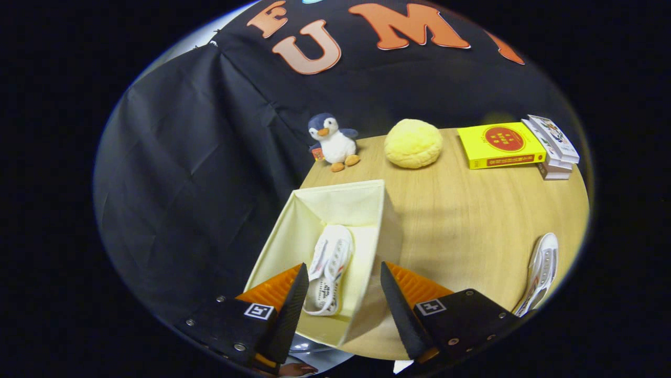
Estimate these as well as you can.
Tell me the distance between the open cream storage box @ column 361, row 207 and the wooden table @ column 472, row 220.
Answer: About 0.247 metres
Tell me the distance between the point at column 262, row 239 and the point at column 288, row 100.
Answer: About 0.887 metres
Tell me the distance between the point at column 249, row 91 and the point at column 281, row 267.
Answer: About 0.945 metres
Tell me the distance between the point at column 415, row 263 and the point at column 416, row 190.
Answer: About 0.211 metres
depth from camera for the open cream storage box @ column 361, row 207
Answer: About 0.316 metres
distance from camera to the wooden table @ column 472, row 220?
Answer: About 0.286 metres
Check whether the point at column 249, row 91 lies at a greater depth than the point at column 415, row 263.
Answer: Yes
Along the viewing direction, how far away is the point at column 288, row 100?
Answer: About 0.727 metres
